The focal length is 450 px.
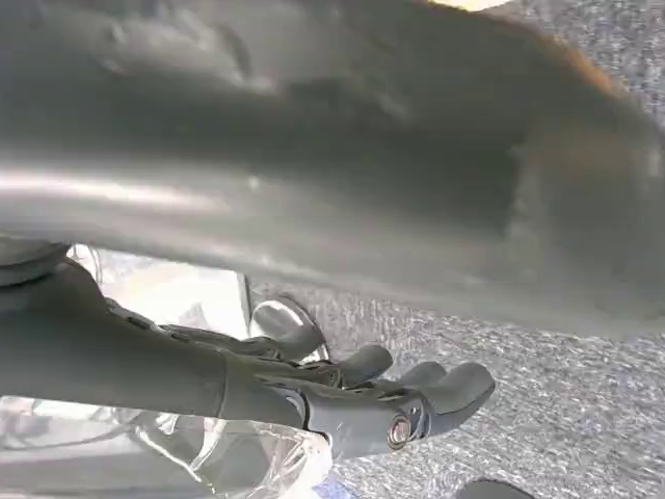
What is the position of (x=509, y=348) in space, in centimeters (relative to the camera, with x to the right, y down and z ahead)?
(29.0, 16.2, 71.0)

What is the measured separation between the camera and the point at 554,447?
690 mm

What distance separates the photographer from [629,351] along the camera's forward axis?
0.577 m

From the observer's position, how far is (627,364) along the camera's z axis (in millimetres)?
583

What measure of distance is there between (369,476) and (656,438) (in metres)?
0.658

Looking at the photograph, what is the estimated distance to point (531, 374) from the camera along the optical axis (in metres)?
0.692

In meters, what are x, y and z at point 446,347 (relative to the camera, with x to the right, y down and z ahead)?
(0.208, 0.179, 0.803)

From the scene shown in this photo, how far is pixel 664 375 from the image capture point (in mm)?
552

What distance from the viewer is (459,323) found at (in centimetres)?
76.8

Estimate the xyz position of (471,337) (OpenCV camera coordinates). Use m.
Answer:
(0.241, 0.152, 0.758)

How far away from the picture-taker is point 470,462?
82.5 centimetres

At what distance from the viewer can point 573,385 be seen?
64.4cm

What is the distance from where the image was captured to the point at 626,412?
1.960 ft
